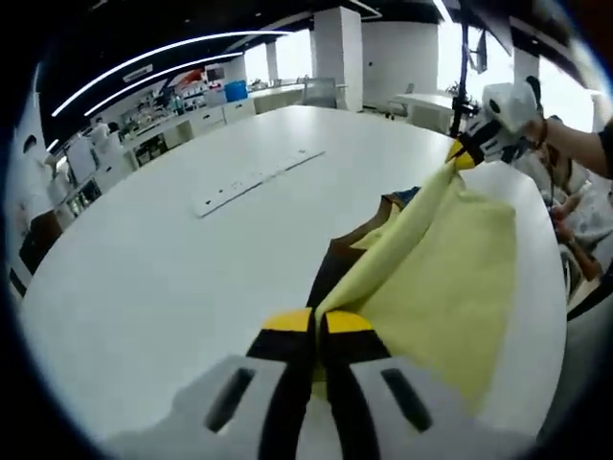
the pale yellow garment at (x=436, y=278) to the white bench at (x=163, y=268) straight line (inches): 12.7
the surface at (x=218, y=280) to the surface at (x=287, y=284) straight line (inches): 3.1
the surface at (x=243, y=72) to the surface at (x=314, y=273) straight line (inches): 280.6
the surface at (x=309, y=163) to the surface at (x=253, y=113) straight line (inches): 88.3
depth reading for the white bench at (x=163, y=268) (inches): 8.2
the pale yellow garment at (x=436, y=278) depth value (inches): 6.6
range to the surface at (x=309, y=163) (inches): 15.5
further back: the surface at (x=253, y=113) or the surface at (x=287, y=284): surface at (x=253, y=113)
